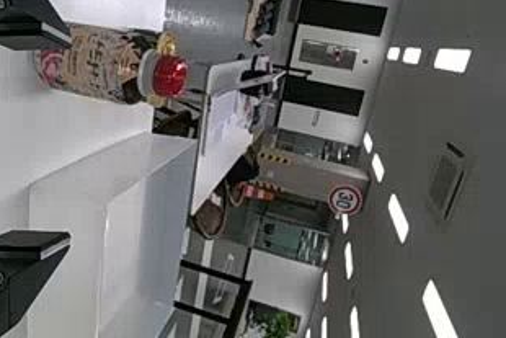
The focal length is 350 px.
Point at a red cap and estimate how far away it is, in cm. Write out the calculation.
Position in the image: (170, 69)
Edges: (170, 56), (170, 97)
Apparent size = 97 - 56 = 41 px
Real size ~ 3.5 cm
Distance from the camera = focal length * real size / apparent size = 350 * 3.5 / 41 = 29.9 cm
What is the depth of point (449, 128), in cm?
430.2
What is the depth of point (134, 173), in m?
0.40
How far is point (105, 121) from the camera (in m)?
0.46
